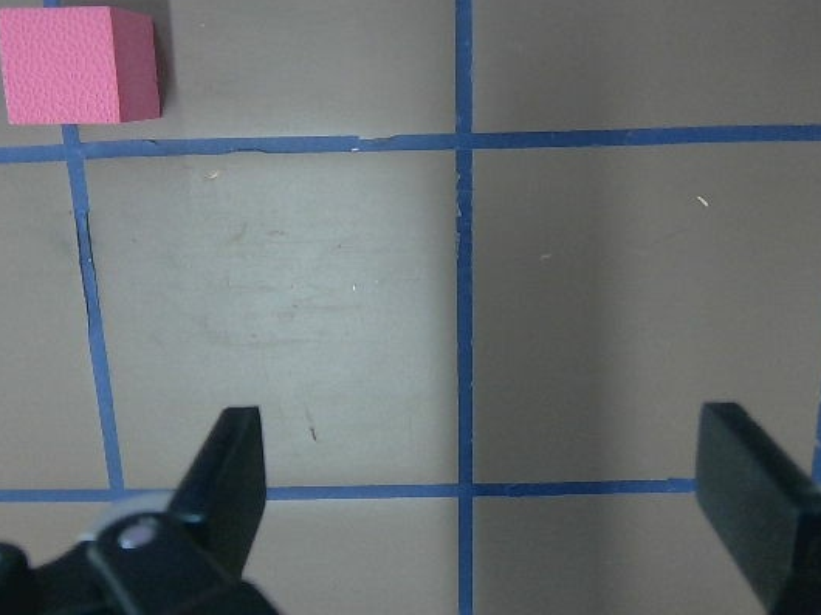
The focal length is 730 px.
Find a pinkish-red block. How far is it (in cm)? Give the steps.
Pixel: (79, 65)
Edge pixels: (76, 6), (79, 123)
Apparent size = √((79 − 76)² + (123 − 6)²) = 117 px
Actual size ≈ 5.9 cm
Depth = focal length × actual size ÷ apparent size = 730 × 5.9 ÷ 117 = 36.8 cm
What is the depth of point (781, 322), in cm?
46.7
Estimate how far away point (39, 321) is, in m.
0.470
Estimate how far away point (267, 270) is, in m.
0.461
